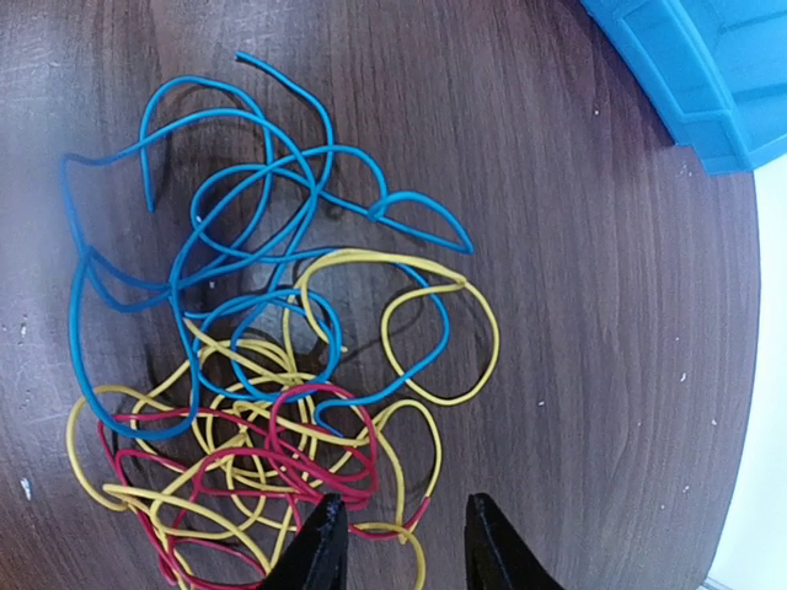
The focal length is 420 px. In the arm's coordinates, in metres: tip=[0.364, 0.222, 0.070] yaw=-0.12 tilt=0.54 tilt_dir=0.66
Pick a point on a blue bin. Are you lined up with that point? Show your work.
Blue bin: pixel (706, 58)
Spot straight below the gripper: (347, 443)
Offset right in the picture ≈ 0.164 m
Offset up in the picture ≈ 0.166 m
Picture right, in the arm's axes = (cos(yaw), sin(yaw)) = (cos(-0.12), sin(-0.12)) = (0.993, -0.120)
Picture up, in the arm's axes = (-sin(yaw), cos(yaw)) = (0.120, 0.993)
Move = offset right × picture right + offset up × picture up = 0.164 × (0.993, -0.120) + 0.166 × (0.120, 0.993) = (0.183, 0.145) m
New position = tip + move = (0.364, 0.222) + (0.183, 0.145) = (0.547, 0.367) m
Length of the move = √(0.183² + 0.145²) = 0.233 m
Lined up (within 0.02 m)? 0.233 ≥ 0.02, so no
